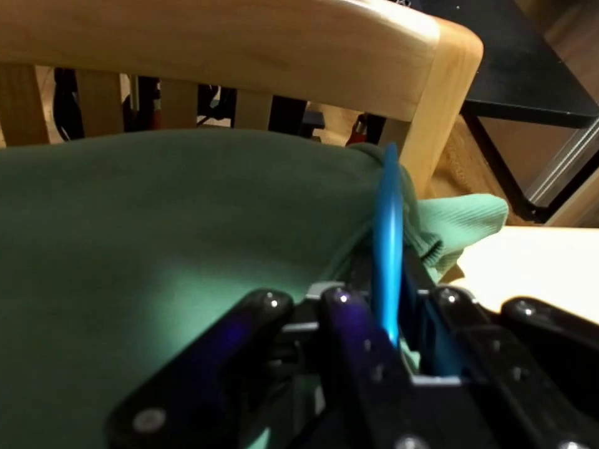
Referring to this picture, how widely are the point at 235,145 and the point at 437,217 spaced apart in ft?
0.334

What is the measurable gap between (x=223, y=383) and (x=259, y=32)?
0.206 meters

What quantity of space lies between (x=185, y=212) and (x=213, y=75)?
118 mm

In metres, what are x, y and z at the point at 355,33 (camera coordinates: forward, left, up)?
(0.247, -0.030, 0.103)

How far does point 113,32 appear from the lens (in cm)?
24.0

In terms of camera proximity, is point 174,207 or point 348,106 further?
point 348,106

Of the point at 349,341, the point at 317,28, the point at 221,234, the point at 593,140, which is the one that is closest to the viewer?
the point at 349,341

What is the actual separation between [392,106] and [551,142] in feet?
4.615

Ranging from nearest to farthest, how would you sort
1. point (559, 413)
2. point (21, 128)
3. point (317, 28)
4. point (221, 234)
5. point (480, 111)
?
point (559, 413), point (221, 234), point (317, 28), point (21, 128), point (480, 111)

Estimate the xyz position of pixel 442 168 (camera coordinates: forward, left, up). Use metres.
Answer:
(1.650, -0.512, 0.203)

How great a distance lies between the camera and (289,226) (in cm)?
17.6

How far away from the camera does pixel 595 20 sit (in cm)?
144.2

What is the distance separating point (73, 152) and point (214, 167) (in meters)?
0.055

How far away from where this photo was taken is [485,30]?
48.8cm

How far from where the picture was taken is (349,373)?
0.085m

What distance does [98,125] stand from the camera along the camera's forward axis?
27.8 cm

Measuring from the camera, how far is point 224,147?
0.193 m

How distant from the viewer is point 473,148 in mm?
1769

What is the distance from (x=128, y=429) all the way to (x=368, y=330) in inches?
1.99

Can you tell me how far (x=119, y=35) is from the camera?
0.241 metres

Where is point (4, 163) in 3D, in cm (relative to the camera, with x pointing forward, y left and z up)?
(17.1, 11.1, 2.3)

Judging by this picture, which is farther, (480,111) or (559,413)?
(480,111)

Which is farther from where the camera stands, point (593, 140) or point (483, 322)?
point (593, 140)
